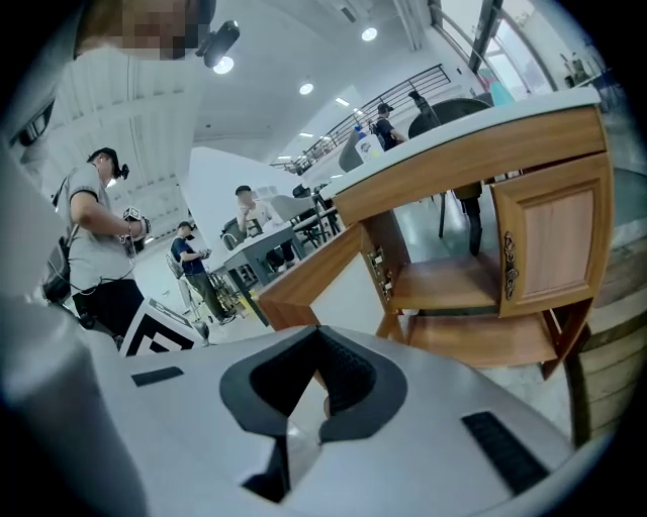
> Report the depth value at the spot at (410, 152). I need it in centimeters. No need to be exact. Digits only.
20
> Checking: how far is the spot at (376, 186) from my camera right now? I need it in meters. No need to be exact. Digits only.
0.26
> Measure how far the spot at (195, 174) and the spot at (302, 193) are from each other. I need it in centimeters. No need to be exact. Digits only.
230
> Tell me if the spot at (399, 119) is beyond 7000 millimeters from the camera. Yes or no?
no
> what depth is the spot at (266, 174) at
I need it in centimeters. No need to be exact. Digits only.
402
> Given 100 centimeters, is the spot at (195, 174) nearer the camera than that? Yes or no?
no
